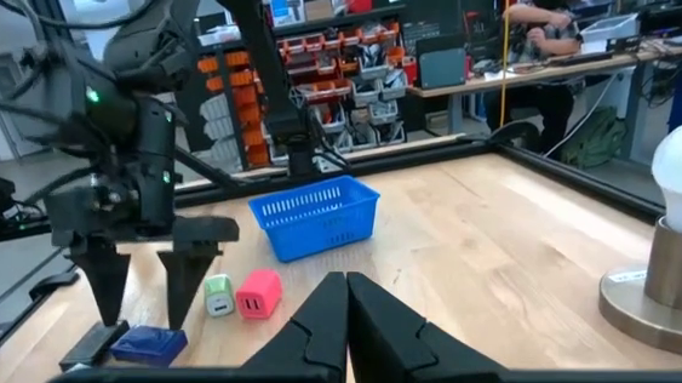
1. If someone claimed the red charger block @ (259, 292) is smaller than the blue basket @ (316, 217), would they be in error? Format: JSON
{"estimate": "no"}
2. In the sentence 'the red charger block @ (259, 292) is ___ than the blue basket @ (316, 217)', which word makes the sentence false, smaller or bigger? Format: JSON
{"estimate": "bigger"}
